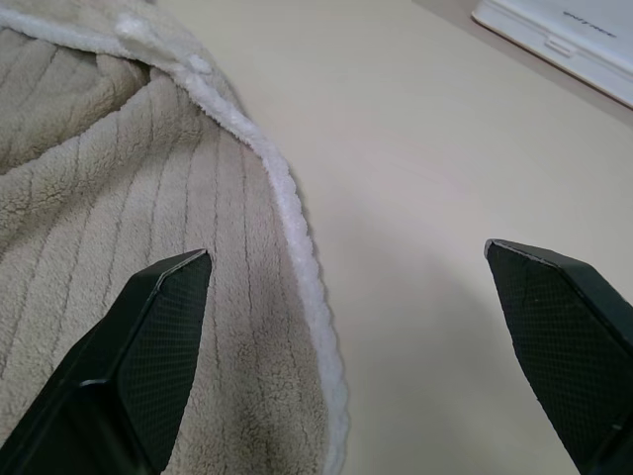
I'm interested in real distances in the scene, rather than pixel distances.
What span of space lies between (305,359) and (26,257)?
0.097 m

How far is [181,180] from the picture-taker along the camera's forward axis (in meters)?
0.160

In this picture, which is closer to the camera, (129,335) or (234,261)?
(129,335)

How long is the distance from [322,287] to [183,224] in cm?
5.8

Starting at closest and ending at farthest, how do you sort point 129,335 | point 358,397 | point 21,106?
point 129,335 → point 358,397 → point 21,106

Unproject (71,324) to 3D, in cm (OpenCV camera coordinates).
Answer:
(-7.3, 2.6, 11.7)

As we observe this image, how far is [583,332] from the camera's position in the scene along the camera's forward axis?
0.065m

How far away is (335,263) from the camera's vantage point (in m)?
0.151

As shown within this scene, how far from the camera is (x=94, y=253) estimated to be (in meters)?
0.132

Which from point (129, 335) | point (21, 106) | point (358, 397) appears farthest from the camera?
point (21, 106)

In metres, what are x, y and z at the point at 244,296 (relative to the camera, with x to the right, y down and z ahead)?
(-0.023, 0.020, 0.135)

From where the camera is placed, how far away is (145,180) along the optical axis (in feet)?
0.511

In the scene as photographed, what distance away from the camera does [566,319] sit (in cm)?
6.9

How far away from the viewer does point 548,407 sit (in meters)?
0.074

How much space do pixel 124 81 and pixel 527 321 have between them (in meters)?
0.184

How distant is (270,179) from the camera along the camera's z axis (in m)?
0.172

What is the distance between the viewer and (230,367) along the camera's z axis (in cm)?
12.0

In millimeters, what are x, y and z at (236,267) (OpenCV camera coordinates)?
(-27, 11, 142)

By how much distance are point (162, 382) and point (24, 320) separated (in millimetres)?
76

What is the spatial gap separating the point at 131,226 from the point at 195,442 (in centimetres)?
7.8

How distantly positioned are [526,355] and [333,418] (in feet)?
0.192

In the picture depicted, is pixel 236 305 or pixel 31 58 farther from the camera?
pixel 31 58

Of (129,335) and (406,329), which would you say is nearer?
(129,335)
